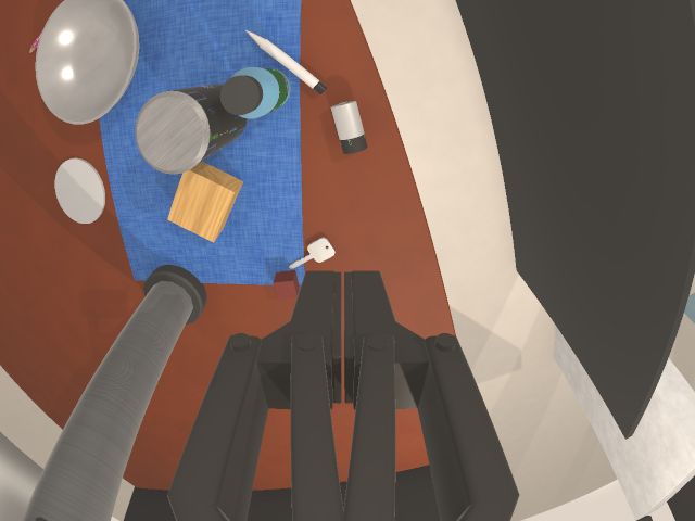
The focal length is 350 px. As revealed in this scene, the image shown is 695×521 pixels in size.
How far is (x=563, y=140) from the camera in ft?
1.868

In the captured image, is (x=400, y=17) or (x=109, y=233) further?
(x=400, y=17)

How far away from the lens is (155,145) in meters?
0.231

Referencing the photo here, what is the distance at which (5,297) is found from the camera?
1.508 ft

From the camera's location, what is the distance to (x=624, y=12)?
0.258 metres

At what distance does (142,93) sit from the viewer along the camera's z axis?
1.029ft

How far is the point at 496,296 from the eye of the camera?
123.7 cm

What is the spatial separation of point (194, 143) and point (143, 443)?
79.8 centimetres

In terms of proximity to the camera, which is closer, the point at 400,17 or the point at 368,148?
the point at 368,148

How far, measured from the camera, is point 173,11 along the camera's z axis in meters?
0.271

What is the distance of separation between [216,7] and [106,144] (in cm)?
20.8

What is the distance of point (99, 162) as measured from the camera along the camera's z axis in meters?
0.352

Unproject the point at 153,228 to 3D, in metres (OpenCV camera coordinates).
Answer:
(-0.246, -0.041, 0.397)

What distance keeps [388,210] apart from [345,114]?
12.4cm

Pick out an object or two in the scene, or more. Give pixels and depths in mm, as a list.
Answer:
- can (185, 128): 226 mm
- bowl (86, 58): 279 mm
- pen (289, 63): 301 mm
- key (316, 252): 414 mm
- bottle (253, 92): 226 mm
- battery (349, 127): 323 mm

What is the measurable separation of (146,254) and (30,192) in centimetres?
22.7

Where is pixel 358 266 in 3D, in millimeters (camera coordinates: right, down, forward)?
(14, 7, 432)

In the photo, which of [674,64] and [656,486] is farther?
[656,486]
